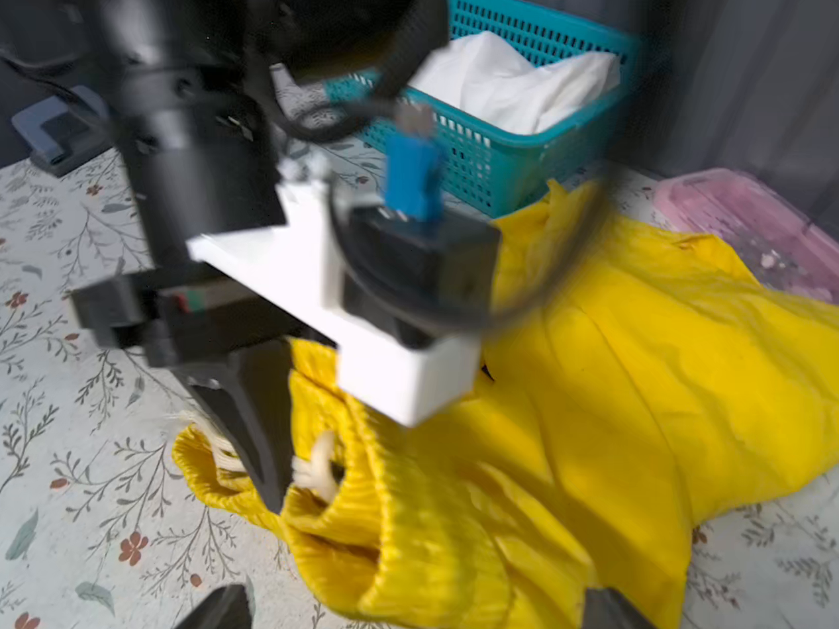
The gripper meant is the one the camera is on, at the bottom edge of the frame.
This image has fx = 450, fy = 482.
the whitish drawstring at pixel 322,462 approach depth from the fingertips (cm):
6
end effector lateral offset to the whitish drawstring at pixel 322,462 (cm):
4 left
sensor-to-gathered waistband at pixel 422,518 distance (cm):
13
